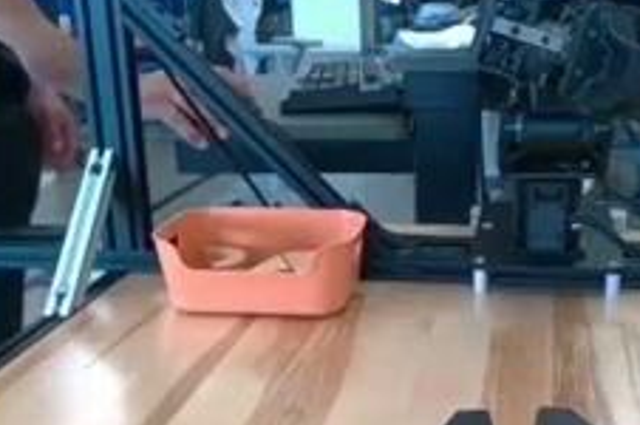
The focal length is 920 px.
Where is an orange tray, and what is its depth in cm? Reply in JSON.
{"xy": [284, 256], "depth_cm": 74.0}
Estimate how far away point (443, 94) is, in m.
1.124
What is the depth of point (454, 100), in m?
1.122
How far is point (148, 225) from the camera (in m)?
0.793
